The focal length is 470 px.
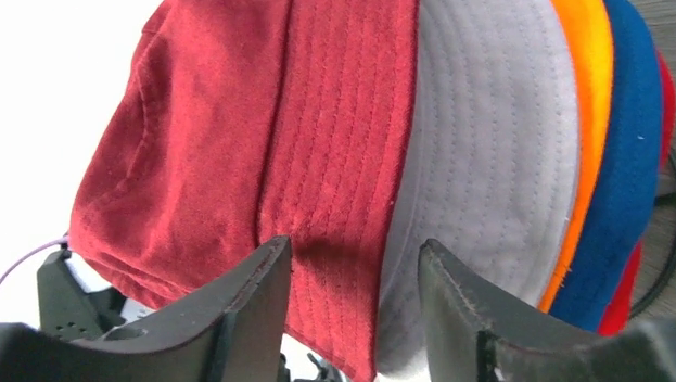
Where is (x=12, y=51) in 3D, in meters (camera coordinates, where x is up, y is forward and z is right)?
(0.224, 0.769, -0.520)

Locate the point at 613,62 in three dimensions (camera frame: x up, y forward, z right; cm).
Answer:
(4.7, 16.5, 10.1)

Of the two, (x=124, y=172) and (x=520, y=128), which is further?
(x=124, y=172)

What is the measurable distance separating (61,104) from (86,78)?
0.200 ft

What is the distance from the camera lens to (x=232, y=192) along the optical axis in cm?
17.6

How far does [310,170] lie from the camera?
16.3cm

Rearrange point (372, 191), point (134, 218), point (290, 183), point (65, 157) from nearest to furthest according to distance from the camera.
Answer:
1. point (372, 191)
2. point (290, 183)
3. point (134, 218)
4. point (65, 157)

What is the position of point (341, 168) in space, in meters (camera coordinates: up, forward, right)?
(0.007, 0.156, 0.001)

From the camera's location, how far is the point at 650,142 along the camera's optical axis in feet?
0.53

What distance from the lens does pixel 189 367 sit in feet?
0.21

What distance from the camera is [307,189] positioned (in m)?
0.16

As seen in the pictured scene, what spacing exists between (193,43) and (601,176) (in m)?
0.17

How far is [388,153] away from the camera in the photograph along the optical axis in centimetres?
14.4

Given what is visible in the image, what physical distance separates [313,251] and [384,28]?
78 millimetres

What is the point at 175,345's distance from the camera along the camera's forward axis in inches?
2.46

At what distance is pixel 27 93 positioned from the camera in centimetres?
79.1

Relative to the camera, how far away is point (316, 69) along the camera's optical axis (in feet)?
0.56

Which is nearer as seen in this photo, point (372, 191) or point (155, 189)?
point (372, 191)

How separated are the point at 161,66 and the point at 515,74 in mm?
146

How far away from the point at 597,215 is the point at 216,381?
0.15 m

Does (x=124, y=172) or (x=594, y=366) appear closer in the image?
(x=594, y=366)

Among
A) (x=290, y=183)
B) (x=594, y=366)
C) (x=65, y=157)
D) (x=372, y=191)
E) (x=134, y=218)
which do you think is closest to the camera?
(x=594, y=366)
